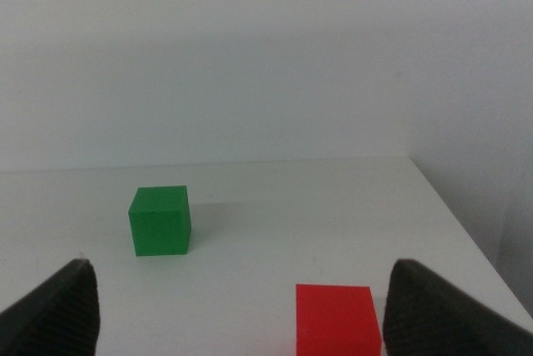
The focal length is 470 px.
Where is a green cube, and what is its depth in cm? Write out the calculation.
Location: (159, 215)
Edge pixels: (158, 186), (161, 254)
Span in the image = sqrt((161 - 158)**2 + (254 - 186)**2) = 68 px
Physical span ~ 6.6 cm
Depth = focal length * physical span / span in the image = 470 * 6.6 / 68 = 45.6 cm
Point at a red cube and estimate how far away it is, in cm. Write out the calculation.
Location: (336, 321)
Edge pixels: (296, 321), (376, 321)
Span in the image = 376 - 296 = 80 px
Physical span ~ 4.8 cm
Depth = focal length * physical span / span in the image = 470 * 4.8 / 80 = 28.2 cm
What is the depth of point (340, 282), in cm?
41.0
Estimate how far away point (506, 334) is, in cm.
8.1
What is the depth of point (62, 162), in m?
0.66
